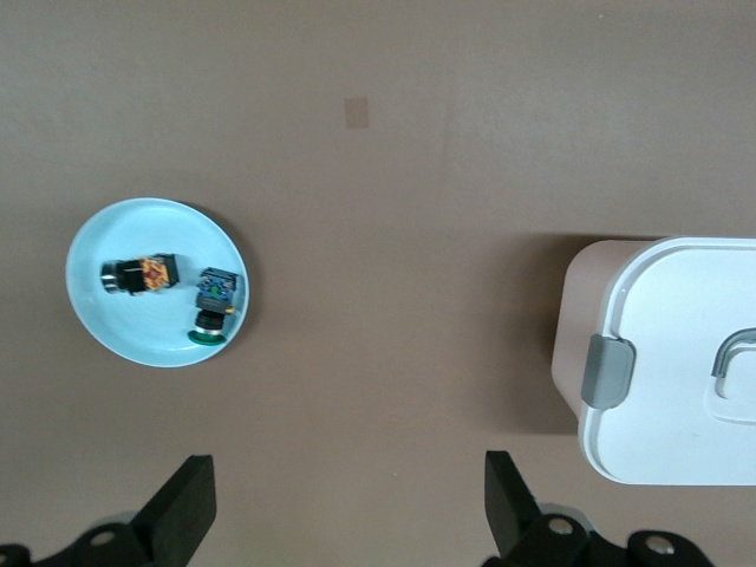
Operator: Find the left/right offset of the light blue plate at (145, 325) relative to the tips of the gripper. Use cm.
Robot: The lateral offset of the light blue plate from the gripper fingertips is 25.2 cm left.
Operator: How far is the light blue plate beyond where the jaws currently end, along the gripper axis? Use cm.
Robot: The axial distance from the jaws to the light blue plate is 34.2 cm.
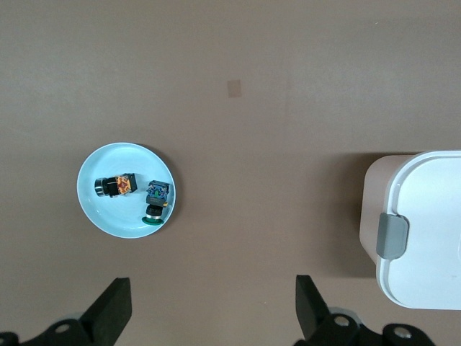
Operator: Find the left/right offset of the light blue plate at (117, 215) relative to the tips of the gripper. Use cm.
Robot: The lateral offset of the light blue plate from the gripper fingertips is 21.6 cm left.
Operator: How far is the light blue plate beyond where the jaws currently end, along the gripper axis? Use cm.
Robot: The axial distance from the jaws to the light blue plate is 37.8 cm.
